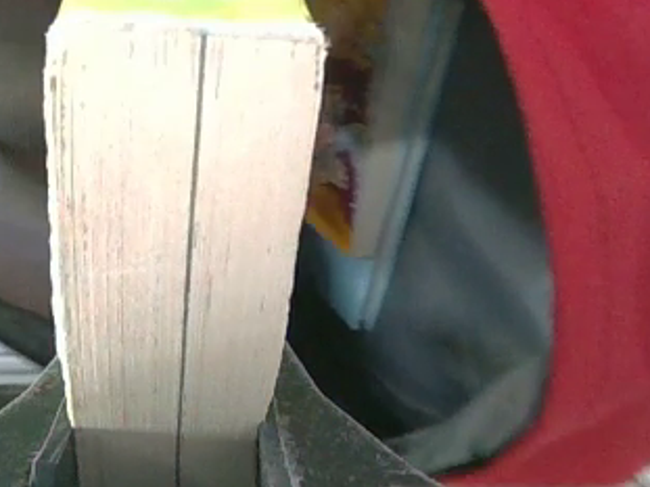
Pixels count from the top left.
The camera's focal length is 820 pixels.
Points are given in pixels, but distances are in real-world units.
Measured point to point, point (x=180, y=473) and point (x=291, y=80) are 2 in apart.
Measured point to point, point (x=134, y=312) and point (x=247, y=149) are 1 in apart.
Measured point to point, point (x=138, y=13) and point (x=316, y=467) are 2 in apart.
Measured from the camera, point (x=247, y=149) is 3 in away.
